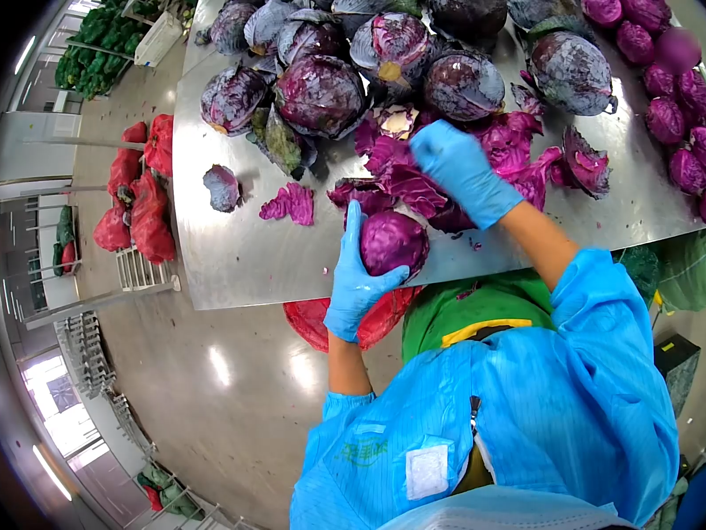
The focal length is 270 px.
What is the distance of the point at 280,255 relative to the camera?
1.793ft

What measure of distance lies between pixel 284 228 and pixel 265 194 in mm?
88

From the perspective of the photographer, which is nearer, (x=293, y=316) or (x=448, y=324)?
(x=448, y=324)

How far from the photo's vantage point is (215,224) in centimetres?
59.9

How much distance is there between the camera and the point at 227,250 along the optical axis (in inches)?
23.60

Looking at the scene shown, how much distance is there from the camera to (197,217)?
620 millimetres

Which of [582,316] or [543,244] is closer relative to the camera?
[582,316]

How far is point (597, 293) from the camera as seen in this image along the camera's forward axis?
0.627 ft

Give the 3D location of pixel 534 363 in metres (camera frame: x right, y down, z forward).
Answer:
(0.164, 0.092, 0.196)

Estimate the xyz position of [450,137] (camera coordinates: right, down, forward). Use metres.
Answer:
(0.106, -0.143, 0.265)

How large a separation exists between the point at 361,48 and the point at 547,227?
361 mm

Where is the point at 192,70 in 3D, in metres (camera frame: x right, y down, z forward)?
(-0.535, -0.609, 0.584)

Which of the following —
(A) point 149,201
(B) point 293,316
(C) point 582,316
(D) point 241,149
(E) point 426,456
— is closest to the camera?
(E) point 426,456

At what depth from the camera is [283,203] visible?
0.52 meters

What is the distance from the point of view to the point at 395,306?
0.64 m

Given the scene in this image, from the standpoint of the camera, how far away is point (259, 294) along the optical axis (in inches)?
22.98

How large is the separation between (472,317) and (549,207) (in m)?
0.23

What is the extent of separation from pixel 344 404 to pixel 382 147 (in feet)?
1.34

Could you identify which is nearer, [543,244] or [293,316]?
[543,244]

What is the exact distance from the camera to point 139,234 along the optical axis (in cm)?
160.9

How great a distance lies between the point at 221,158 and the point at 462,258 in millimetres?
579

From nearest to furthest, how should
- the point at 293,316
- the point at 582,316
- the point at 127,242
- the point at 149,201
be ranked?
1. the point at 582,316
2. the point at 293,316
3. the point at 149,201
4. the point at 127,242

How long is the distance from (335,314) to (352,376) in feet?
0.32
